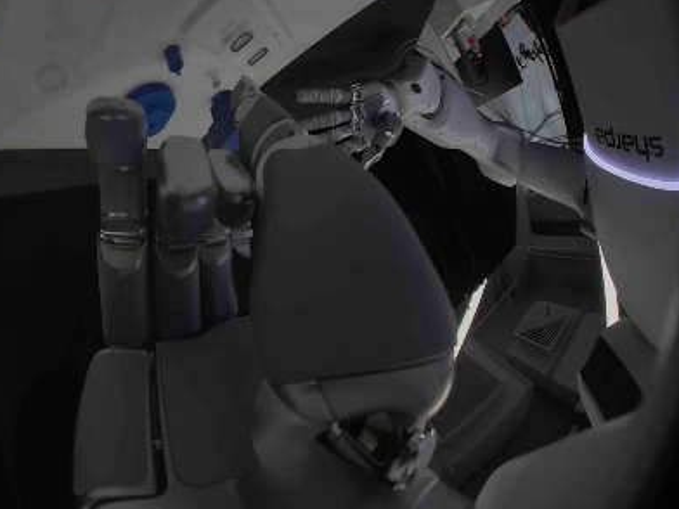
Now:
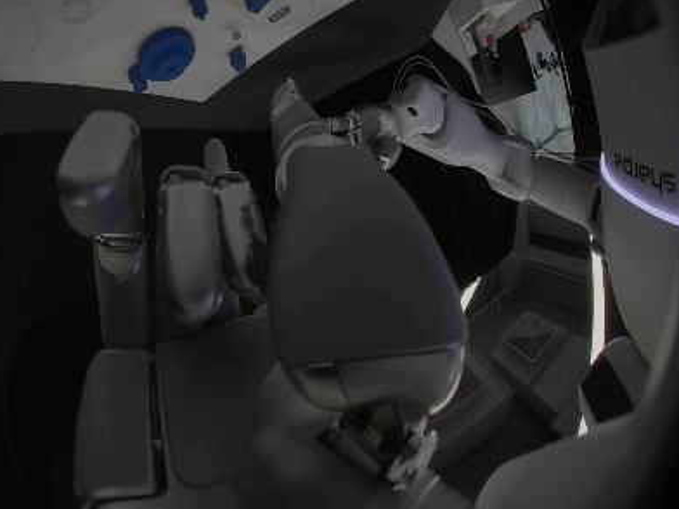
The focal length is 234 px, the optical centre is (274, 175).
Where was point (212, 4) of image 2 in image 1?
[188, 55]
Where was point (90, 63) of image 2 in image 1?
[72, 126]
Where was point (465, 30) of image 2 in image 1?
[446, 36]
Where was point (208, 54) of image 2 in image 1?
[189, 104]
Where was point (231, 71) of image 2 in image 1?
[213, 117]
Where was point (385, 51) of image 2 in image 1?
[369, 73]
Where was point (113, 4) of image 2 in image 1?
[88, 68]
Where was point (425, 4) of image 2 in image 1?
[404, 21]
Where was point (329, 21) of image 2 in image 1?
[310, 54]
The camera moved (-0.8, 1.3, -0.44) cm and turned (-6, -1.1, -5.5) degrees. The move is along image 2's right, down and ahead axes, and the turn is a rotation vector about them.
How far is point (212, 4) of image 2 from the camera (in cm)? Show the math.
Same point in image 1: (188, 55)
Lens distortion: too large to triangulate
Depth by eye ≈ 19.5 cm
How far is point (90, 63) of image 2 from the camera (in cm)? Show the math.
Same point in image 1: (72, 126)
Lens distortion: too large to triangulate
Depth by eye ≈ 17.5 cm
